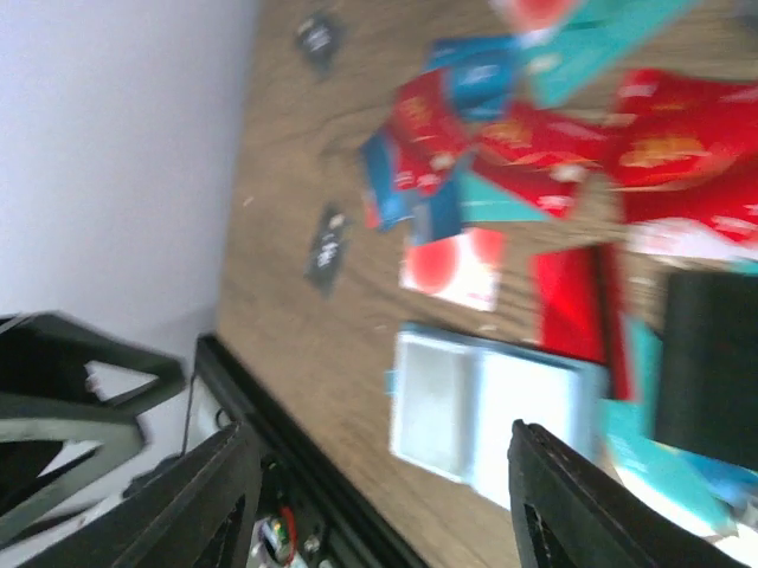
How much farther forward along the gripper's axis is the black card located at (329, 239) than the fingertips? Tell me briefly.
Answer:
That'd be 14.0 inches.
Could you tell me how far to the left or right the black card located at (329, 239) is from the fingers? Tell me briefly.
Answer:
Just about 2.0 inches to the left.
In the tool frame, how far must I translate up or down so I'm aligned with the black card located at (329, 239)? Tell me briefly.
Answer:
Go 3.2 inches down.
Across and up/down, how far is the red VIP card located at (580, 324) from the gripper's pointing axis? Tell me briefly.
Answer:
You'd move 4.4 inches to the right and 2.3 inches down.
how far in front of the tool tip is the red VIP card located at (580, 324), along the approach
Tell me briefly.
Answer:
About 6.1 inches, forward only.
